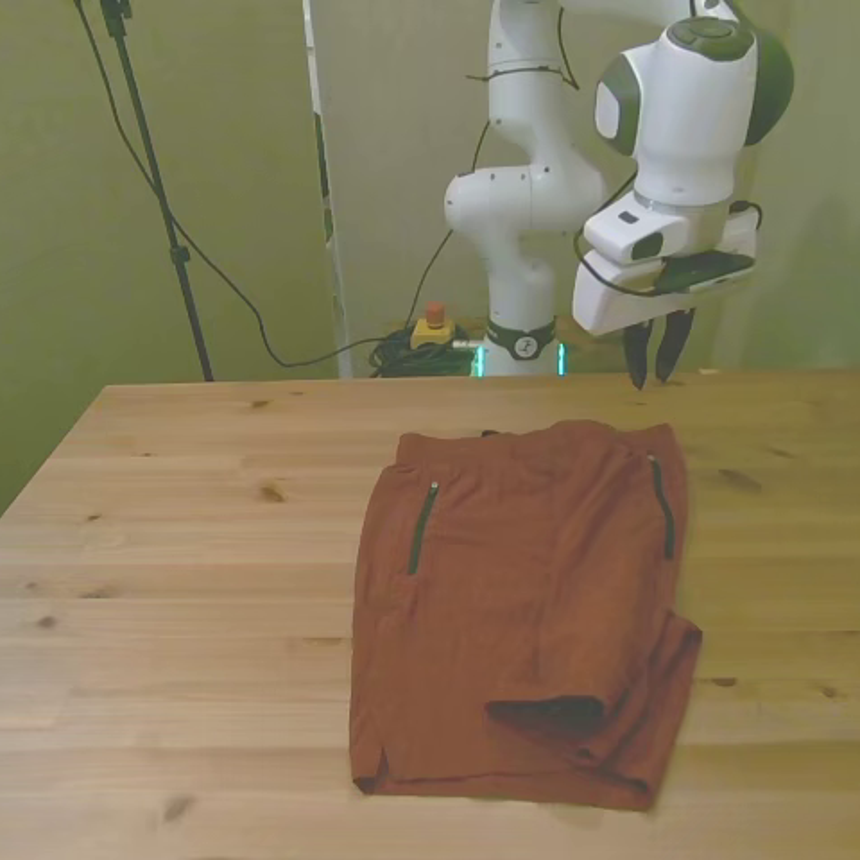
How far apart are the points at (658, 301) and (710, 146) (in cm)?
15.8
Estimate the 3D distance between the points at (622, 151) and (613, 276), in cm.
11.9
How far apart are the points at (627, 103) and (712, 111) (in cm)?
8.4
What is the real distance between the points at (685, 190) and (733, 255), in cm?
13.0
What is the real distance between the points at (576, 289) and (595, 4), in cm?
33.8
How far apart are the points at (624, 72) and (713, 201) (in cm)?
14.2
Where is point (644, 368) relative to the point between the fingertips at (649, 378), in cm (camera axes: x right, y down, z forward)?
-1.6, -0.9, -3.1
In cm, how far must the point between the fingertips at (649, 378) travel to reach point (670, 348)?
4.6
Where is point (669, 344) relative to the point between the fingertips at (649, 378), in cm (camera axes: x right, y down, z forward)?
0.9, -3.4, -3.6
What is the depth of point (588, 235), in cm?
65.9
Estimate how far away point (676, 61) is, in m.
0.560
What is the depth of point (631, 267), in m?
0.645
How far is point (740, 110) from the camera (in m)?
0.569
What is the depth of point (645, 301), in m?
0.690
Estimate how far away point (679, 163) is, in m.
0.597
